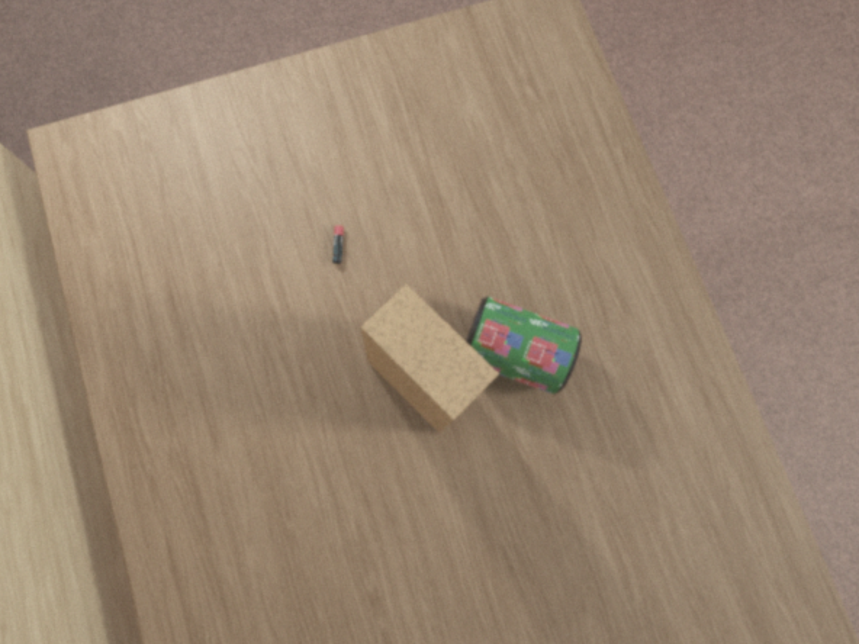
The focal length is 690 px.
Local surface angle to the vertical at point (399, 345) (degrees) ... 90
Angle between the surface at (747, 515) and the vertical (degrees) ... 90
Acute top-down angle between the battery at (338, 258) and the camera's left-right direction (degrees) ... 88
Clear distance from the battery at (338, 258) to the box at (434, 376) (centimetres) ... 10.2
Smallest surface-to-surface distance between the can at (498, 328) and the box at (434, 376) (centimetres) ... 1.4
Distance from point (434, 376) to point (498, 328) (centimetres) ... 14.4
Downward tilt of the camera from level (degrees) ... 77
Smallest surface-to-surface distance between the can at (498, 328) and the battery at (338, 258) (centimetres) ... 16.3
